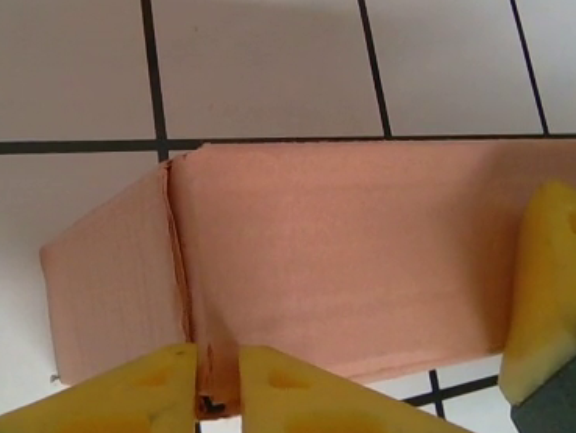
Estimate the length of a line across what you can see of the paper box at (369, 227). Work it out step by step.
True span ≈ 4.0 cm
Opposite edges: (351, 144), (402, 373)
Span in pixels = √((402 − 351)² + (373 − 144)²) = 235 px
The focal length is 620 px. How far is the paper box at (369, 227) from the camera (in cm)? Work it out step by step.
Distance = focal length × true span ÷ span in pixels = 620 × 4.0 ÷ 235 = 10.6 cm
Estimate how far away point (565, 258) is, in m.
0.104
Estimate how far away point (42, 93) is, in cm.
19.7
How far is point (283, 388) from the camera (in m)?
0.078
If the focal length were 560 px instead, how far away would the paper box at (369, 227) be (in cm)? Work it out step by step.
Distance = focal length × true span ÷ span in pixels = 560 × 4.0 ÷ 235 = 9.5 cm
